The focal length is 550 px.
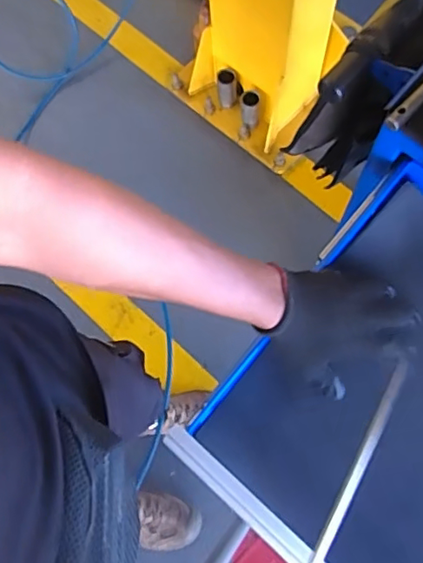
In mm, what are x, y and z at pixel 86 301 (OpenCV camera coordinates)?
(-319, 46, 1455)

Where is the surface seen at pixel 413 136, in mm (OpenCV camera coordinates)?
(212, -151, 553)

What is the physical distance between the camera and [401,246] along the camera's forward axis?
0.64m

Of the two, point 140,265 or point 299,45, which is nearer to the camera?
point 140,265

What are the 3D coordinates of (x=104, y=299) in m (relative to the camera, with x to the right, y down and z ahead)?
(-0.278, 0.042, 1.481)

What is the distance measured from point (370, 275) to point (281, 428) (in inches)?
7.69

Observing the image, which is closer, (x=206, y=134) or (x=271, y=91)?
(x=271, y=91)

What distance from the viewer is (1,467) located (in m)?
0.37

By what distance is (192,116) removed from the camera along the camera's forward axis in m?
1.71

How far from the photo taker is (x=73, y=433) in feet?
1.49

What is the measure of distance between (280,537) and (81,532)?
0.551 ft

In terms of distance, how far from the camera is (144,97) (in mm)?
1787

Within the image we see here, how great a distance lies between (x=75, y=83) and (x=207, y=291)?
1.57 metres

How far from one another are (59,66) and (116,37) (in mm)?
214

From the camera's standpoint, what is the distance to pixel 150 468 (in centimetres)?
136.6

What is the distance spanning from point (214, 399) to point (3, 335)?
0.686 feet

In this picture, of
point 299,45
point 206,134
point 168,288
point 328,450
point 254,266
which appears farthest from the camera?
point 206,134

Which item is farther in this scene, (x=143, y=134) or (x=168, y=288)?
(x=143, y=134)

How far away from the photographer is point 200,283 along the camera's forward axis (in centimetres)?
45.1

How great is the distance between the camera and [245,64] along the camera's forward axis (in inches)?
60.69

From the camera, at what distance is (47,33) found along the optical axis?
166.6cm

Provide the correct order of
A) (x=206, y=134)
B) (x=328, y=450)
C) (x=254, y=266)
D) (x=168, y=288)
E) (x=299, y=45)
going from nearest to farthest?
(x=168, y=288)
(x=254, y=266)
(x=328, y=450)
(x=299, y=45)
(x=206, y=134)

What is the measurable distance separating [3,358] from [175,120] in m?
1.41
